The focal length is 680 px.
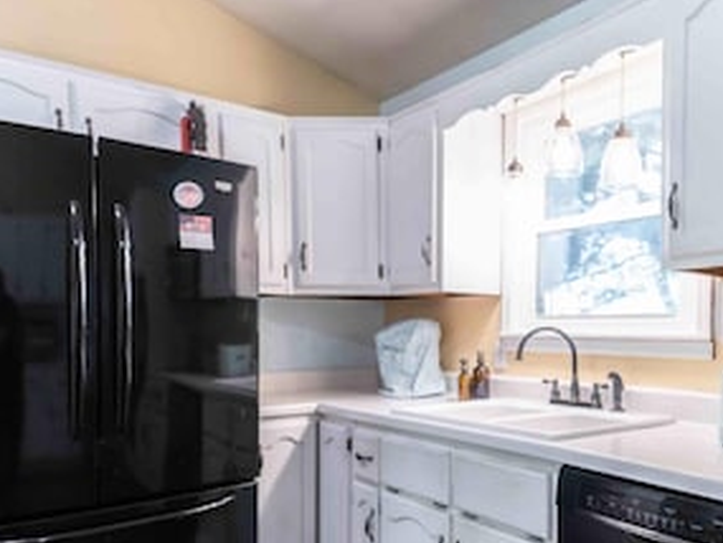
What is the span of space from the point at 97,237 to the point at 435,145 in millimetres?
1233

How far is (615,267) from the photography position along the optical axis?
2.39 metres

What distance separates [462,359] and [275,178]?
43.6 inches

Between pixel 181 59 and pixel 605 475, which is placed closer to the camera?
pixel 605 475

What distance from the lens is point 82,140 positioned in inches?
88.0

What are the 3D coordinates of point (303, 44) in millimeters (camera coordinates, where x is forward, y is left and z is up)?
(3436, 218, 1032)

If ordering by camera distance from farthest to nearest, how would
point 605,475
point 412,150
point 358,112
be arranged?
point 358,112
point 412,150
point 605,475

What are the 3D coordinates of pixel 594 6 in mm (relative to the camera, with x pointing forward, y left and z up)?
(2377, -834, 939)

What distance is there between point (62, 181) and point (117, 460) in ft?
2.64

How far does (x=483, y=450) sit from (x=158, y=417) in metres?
1.02

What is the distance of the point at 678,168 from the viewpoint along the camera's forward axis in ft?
5.62

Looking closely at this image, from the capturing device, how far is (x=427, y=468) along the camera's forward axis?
6.80 ft

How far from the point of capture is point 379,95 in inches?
144

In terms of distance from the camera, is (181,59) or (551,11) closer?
(551,11)

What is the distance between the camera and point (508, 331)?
2812 mm

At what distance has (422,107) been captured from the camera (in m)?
2.85

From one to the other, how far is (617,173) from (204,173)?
1.31 metres

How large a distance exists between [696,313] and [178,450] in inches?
66.2

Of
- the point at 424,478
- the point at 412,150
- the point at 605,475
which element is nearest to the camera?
the point at 605,475

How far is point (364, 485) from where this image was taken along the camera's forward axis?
2434 millimetres

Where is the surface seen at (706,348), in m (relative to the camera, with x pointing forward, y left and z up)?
(1.90, -1.06, -0.23)

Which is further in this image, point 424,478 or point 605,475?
point 424,478

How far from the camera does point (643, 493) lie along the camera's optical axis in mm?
1312
